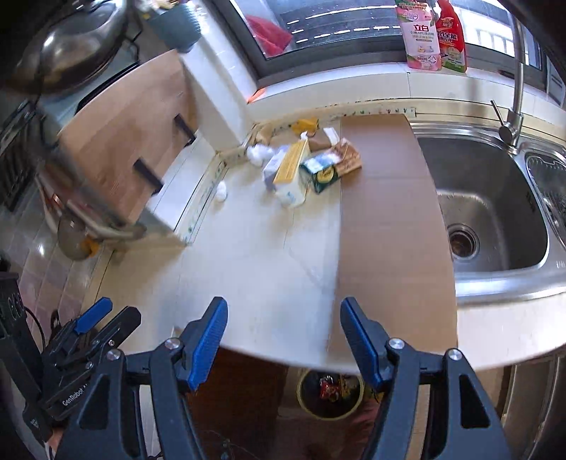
Q: Tell me the depth offset from the green carton at (324, 171) to the small white wad at (221, 191). Reply in plain English.
A: Approximately 0.108 m.
Q: Tell me the depth offset from pixel (263, 295) to pixel (233, 81). Reply in plain English.
A: Approximately 0.122 m.
Q: Tell me the depth offset from the tall white carton at (290, 173) to the yellow bin at (329, 393). Reply in plain English.
A: Approximately 0.400 m.
Q: Tell me the depth offset from pixel (329, 326) to pixel (288, 185). Reply in plain English.
A: Approximately 0.093 m.
